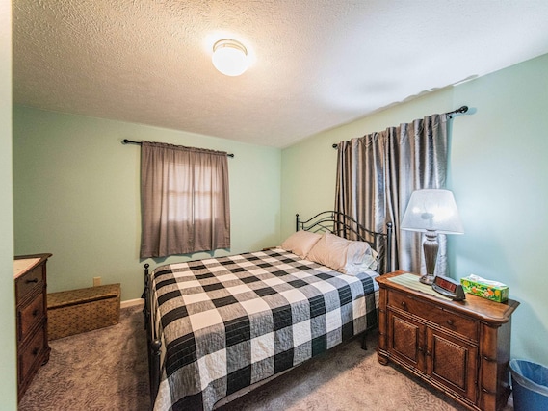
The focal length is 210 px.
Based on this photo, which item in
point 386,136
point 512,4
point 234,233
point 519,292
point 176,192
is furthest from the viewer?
point 234,233

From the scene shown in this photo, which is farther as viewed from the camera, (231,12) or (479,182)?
(479,182)

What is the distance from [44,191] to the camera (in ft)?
7.74

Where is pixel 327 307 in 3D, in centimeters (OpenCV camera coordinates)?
(43, 82, 169)

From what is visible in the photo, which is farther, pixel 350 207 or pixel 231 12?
pixel 350 207

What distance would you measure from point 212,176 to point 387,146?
94.8 inches

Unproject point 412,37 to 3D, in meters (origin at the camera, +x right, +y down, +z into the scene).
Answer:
(0.87, -1.06, 1.34)

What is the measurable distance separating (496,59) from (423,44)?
0.64 m

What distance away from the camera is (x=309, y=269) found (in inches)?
86.5

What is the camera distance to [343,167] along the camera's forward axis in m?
2.76

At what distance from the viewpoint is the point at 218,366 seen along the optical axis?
1.24 metres

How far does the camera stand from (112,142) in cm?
266

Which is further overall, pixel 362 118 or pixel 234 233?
pixel 234 233

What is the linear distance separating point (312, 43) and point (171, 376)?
7.01ft

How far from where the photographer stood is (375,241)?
2408 mm

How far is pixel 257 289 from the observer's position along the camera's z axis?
1.73 metres

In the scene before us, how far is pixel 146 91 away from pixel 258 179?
2.13 m

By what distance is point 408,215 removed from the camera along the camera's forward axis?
179 centimetres

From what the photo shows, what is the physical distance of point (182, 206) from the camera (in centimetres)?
306

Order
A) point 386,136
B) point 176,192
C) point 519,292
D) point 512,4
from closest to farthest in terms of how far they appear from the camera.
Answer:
point 512,4 → point 519,292 → point 386,136 → point 176,192

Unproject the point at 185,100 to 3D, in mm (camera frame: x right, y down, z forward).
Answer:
(-915, -1077, 2163)

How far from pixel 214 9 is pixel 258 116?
4.69 ft

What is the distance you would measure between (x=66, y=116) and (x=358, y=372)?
3987 millimetres
